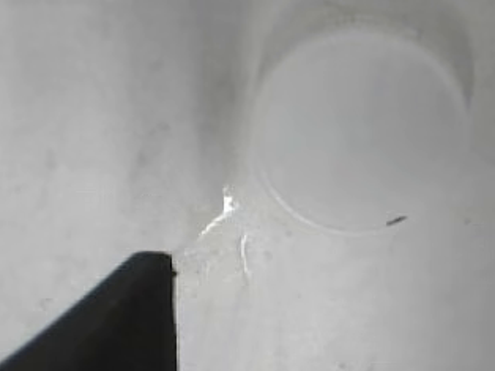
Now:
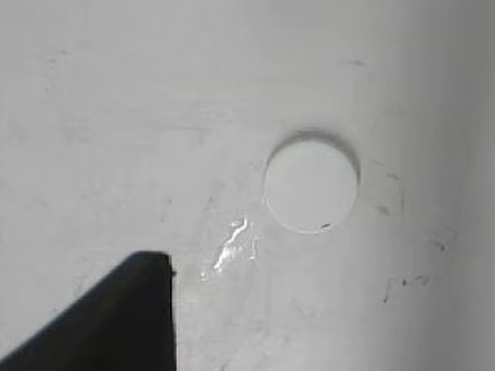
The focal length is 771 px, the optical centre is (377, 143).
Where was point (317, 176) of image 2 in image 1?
[370, 103]
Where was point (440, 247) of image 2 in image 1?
out of view
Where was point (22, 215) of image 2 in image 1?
out of view
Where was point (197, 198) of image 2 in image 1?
[101, 158]
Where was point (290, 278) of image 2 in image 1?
[320, 312]
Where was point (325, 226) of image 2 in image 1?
[391, 212]
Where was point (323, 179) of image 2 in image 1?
[385, 110]
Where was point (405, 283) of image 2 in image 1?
out of view
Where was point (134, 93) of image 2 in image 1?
out of view
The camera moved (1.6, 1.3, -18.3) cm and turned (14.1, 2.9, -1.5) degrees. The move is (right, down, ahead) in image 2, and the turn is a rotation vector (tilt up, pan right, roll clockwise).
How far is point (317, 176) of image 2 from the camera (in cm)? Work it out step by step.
Same point in image 1: (370, 103)
Lens distortion: small
Corrected for the turn = (370, 103) rotated by (-14.1, -2.9, 1.5) degrees = (329, 294)
Parallax in y = 294 - 176 = 118 px
Pixels from centre = 294 - 143 = 151 px
Depth = (focal length * move down - pixels from centre * move ahead) / parallax = (771 * 1.3 - 151 * (-18.3)) / 118 = (1002.3 - (-2763.3)) / 118 = 3765.6 / 118 = 31.9 cm
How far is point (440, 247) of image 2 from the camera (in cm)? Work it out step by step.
Same point in image 1: out of view, so can't triangulate
Estimated depth ≈ 32.4 cm
